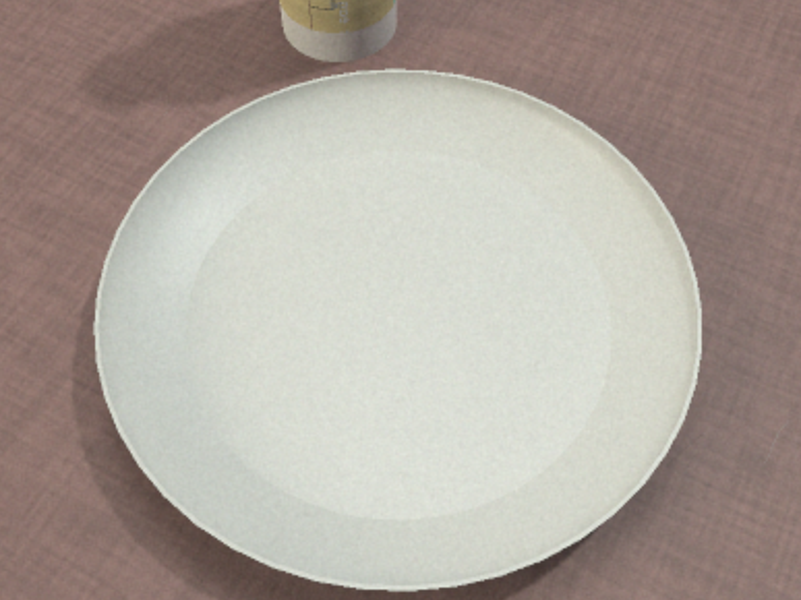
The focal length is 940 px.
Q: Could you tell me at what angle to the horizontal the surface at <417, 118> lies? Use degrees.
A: ~28°
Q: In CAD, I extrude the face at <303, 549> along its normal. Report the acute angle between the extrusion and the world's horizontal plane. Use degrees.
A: ~56°
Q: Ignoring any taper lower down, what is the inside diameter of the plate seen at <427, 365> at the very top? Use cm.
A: ~18.5 centimetres
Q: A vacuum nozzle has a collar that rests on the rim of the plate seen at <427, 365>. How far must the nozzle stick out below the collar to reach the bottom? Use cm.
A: ~1.6 centimetres
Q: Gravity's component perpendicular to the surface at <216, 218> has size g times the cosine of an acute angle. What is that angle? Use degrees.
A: ~23°
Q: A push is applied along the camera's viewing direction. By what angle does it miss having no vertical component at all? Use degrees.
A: ~59°
